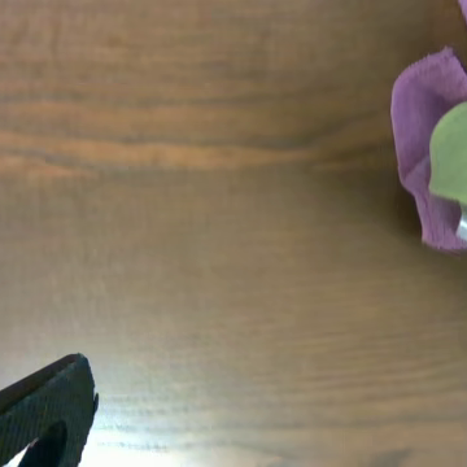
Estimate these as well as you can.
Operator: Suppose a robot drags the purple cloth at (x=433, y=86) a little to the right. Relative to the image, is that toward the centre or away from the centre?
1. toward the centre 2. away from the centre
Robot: 2
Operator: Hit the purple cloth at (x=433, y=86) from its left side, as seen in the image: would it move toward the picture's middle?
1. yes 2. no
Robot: 2
